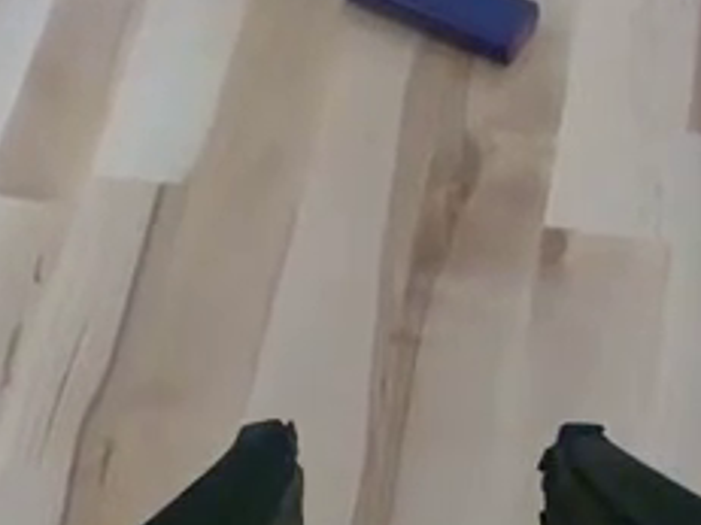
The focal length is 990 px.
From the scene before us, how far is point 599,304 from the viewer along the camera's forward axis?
33.1 centimetres

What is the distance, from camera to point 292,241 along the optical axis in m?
0.359

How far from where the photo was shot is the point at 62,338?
35.8 centimetres

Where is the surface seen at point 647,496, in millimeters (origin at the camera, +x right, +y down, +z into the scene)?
(26, 20, 85)

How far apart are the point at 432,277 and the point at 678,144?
0.099m

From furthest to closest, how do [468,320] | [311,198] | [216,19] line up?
[216,19], [311,198], [468,320]

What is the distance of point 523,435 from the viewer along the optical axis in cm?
31.7

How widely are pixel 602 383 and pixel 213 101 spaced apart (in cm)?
18.4

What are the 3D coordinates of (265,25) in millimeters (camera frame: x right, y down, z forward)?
(-35, -96, 402)

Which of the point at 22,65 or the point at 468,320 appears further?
the point at 22,65

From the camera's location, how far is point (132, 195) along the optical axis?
0.378 meters

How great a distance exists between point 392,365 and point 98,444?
0.106 m

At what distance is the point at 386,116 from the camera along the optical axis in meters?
0.375

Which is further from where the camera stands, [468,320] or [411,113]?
[411,113]

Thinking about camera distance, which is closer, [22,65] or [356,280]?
[356,280]

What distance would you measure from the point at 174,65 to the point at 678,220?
0.205 meters

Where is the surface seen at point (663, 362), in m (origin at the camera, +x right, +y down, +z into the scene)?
(0.101, 0.033, 0.319)

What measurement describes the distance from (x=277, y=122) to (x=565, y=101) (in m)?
0.109

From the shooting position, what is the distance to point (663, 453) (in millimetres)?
308

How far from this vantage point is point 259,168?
37.4 centimetres

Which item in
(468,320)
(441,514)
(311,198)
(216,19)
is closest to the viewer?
(441,514)

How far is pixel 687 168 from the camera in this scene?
0.346m

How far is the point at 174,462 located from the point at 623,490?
10.37 inches
